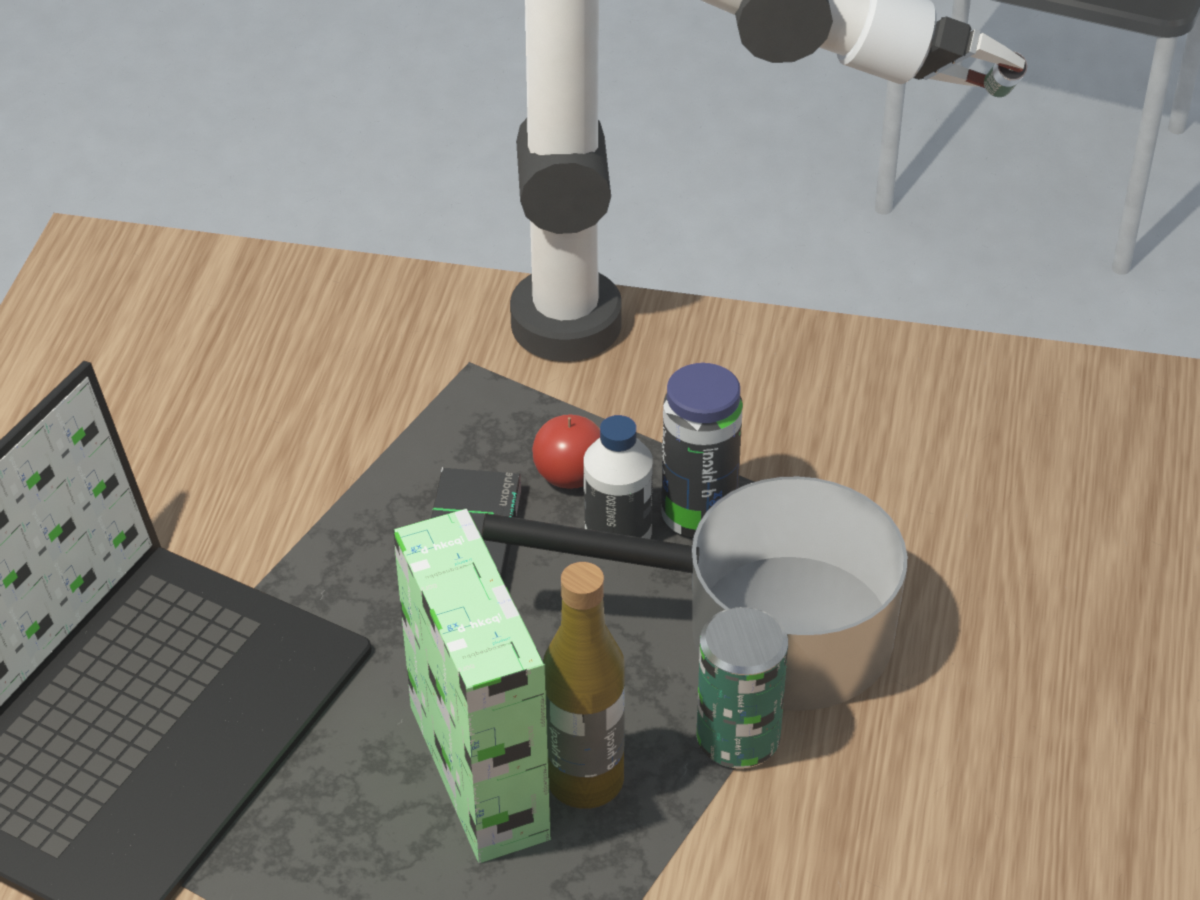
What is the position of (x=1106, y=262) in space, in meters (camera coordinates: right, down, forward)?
(0.777, -0.288, 3.550)

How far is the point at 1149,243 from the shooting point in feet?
11.750

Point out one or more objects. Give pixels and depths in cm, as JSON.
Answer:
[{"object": "bottle", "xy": [584, 696], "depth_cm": 167.6}, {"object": "pot", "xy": [777, 570], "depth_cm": 193.9}]

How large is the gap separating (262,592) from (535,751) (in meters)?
0.353

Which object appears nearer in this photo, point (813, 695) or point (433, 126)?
point (813, 695)

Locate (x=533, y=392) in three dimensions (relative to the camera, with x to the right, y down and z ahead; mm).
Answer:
(-60, -52, 2100)

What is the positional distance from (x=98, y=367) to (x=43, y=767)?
0.470m

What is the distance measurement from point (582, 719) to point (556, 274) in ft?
1.724

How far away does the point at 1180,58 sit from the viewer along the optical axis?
392.6cm

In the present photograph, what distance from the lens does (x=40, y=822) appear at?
175.0 cm

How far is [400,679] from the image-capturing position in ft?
6.113

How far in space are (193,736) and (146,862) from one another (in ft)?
0.394

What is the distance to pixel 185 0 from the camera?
4.064 m

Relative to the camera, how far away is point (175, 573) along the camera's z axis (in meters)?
1.930

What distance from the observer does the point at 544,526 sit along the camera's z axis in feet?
5.977

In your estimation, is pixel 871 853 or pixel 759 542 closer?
pixel 871 853

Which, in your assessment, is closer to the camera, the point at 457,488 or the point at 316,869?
the point at 316,869

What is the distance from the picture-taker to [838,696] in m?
1.836
